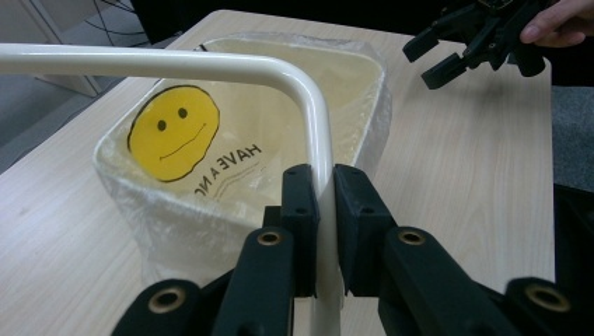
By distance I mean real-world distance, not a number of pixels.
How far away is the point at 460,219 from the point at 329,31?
39.3 centimetres

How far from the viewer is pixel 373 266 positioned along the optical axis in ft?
0.257

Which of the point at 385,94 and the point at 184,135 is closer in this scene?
the point at 385,94

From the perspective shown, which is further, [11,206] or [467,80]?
[467,80]

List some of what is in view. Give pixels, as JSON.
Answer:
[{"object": "clear plastic bag", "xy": [174, 133]}]

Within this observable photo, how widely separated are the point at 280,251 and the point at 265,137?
0.779ft

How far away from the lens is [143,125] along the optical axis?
0.214m

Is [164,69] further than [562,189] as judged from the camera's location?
No

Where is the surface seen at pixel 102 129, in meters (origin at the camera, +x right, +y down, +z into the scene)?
(-0.272, -0.055, 0.424)

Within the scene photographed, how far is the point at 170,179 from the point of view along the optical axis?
23.3 centimetres

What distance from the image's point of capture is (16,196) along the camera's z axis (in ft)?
1.181

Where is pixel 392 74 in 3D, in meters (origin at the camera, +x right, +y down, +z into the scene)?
(0.140, -0.137, 0.443)

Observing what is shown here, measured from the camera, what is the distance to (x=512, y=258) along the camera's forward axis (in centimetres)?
26.6

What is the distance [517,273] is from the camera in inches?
10.15

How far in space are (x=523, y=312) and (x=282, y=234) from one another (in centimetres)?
4.8

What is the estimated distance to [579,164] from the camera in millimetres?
1065

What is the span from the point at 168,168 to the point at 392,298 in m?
0.204

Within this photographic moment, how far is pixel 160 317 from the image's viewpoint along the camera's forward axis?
5.2cm
